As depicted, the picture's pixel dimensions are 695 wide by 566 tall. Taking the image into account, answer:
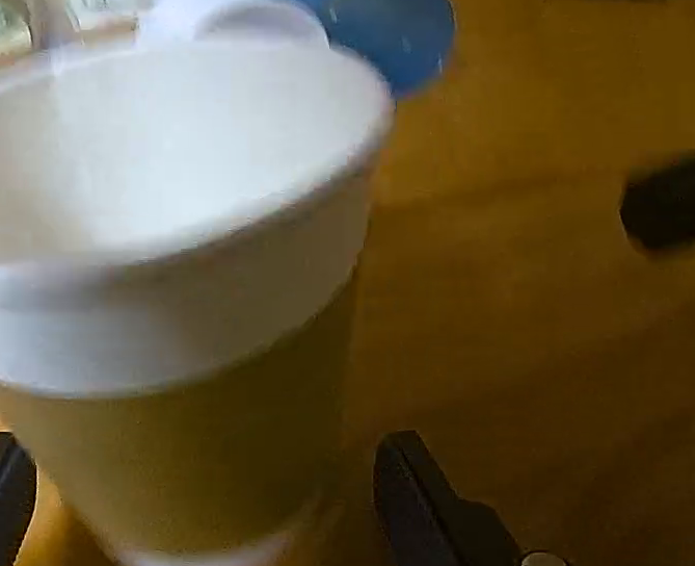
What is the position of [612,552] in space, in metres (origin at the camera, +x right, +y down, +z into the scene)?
(0.057, 0.054, 0.116)

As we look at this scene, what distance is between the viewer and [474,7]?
15.55 inches

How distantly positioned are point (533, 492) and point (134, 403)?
0.095 m

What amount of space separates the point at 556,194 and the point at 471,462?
0.383 feet

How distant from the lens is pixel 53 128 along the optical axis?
95mm

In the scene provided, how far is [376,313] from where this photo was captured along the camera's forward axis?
170 mm

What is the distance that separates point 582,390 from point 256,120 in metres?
0.103

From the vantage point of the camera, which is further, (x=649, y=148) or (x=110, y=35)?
(x=110, y=35)

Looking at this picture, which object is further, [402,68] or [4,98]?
[402,68]

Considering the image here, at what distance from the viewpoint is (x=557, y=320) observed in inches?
6.60

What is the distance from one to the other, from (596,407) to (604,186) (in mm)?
103

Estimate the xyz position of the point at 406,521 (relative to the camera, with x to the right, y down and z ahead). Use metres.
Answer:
(0.011, 0.037, 0.096)

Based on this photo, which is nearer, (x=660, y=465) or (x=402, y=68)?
(x=660, y=465)

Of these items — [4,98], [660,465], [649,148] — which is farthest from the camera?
[649,148]

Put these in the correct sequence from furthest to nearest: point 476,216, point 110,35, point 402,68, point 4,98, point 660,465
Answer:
point 110,35 → point 402,68 → point 476,216 → point 660,465 → point 4,98

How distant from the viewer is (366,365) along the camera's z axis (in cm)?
15.7

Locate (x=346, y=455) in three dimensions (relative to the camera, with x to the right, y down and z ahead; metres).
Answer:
(0.001, 0.037, 0.136)

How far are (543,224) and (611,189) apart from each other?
0.129 ft

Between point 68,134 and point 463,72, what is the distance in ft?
0.799

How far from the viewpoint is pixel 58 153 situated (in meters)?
0.096

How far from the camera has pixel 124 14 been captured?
0.419 m

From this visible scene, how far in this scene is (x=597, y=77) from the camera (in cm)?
30.1

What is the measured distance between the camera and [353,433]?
0.140m
